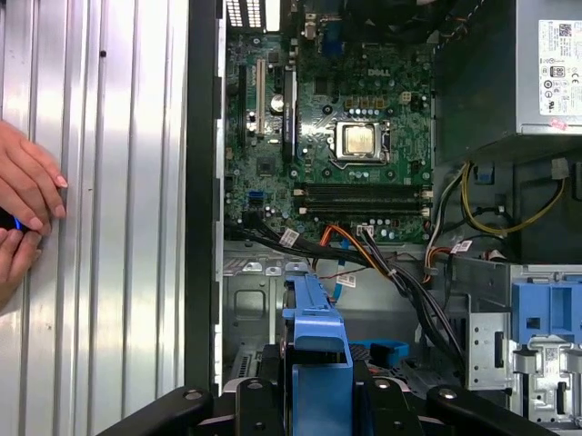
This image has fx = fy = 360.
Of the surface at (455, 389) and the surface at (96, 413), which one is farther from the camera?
the surface at (96, 413)
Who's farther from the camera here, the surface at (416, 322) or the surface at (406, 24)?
the surface at (416, 322)
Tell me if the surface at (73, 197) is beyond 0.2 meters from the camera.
yes
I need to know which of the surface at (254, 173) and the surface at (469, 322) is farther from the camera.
the surface at (254, 173)
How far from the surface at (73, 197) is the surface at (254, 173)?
roughly 0.221 meters
